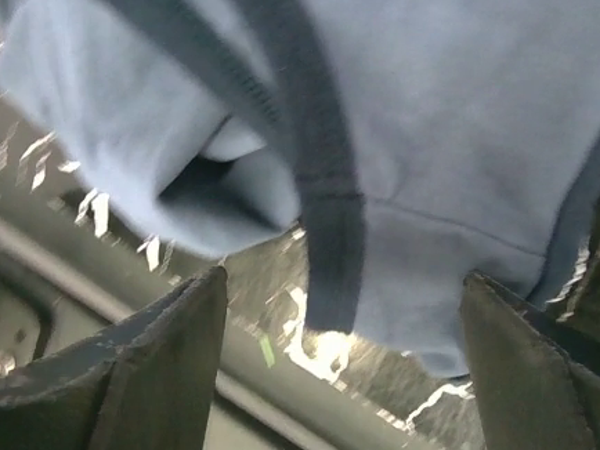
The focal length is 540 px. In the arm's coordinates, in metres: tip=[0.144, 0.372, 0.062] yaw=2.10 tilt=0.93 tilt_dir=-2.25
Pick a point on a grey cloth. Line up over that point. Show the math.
Grey cloth: pixel (498, 89)
Spot straight below the gripper: (401, 266)
Gap right in the image ≈ 0.043 m
Gap up in the image ≈ 0.051 m
Image right, in the arm's axes = (cos(yaw), sin(yaw)) = (cos(2.10), sin(2.10)) = (-0.505, 0.863)
Image up, in the arm's axes = (-sin(yaw), cos(yaw)) = (-0.863, -0.505)
Move = gap right * image right + gap up * image up = 0.043 * (-0.505, 0.863) + 0.051 * (-0.863, -0.505) = (-0.066, 0.011) m
Goal = tip + move = (0.144, 0.372) + (-0.066, 0.011) = (0.078, 0.383) m
Distance to move = sqrt((-0.066)^2 + 0.011^2) = 0.067 m
Lined up already (within 0.02 m)? 0.067 >= 0.02, so no
